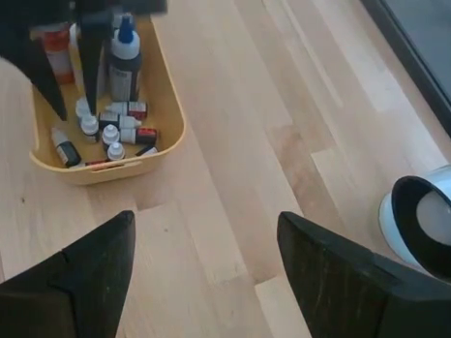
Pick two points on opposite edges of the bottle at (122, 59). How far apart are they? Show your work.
Actual span ≈ 3.2 cm
Edges: (109, 59), (141, 59)
Apparent span = 141 − 109 = 32 px
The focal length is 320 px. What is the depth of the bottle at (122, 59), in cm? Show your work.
Depth = focal length × actual span / apparent span = 320 × 3.2 / 32 = 32.0 cm
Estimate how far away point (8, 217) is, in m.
0.323
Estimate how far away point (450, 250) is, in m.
0.296
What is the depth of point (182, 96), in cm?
41.1
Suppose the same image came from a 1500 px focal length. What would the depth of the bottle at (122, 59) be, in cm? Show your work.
Depth = focal length × actual span / apparent span = 1500 × 3.2 / 32 = 150.0 cm
